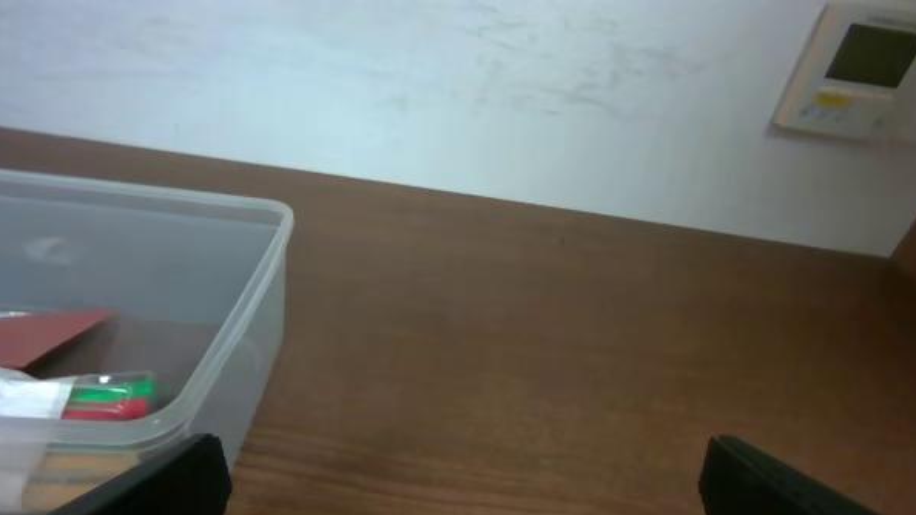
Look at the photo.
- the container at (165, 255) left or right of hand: Left.
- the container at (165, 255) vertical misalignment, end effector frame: Down 5.3 cm.
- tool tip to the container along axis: 23.2 cm.
